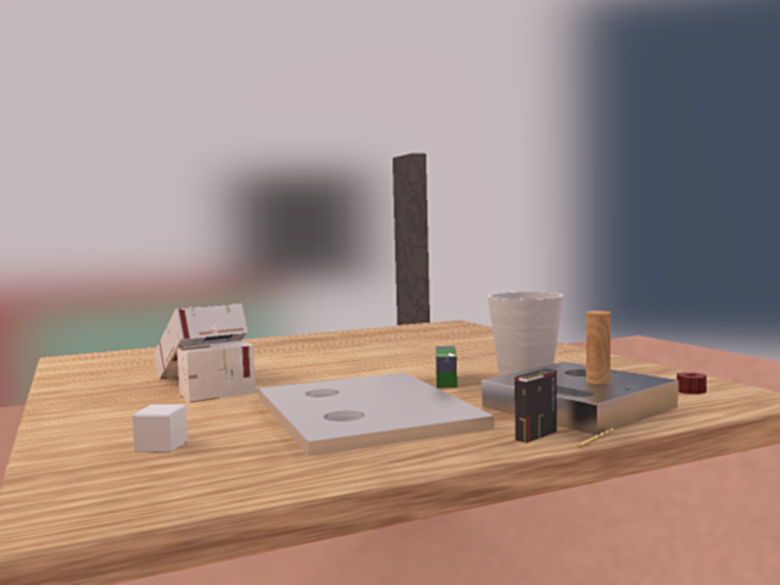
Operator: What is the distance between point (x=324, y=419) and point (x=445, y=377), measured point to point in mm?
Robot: 203 millimeters.
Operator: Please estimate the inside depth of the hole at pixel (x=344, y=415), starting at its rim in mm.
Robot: 6 millimeters.
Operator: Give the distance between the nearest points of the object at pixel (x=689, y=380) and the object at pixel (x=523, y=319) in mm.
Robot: 133 millimeters.
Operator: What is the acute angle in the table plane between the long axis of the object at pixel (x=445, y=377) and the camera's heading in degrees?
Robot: 4 deg.
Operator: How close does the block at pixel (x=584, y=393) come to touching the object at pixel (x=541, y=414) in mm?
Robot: 17 millimeters.
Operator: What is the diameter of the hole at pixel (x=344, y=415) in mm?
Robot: 39 millimeters.
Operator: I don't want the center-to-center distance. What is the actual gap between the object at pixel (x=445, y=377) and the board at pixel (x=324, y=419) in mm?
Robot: 21 millimeters.
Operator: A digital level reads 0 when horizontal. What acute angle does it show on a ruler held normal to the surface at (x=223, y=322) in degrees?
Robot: 28 deg.
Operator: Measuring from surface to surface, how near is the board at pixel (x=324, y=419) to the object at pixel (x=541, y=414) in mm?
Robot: 36 millimeters.
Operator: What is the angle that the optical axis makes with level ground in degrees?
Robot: 5 deg.
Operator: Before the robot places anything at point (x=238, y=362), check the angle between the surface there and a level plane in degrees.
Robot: 90 deg.
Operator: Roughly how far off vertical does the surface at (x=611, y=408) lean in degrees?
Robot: 0 deg.
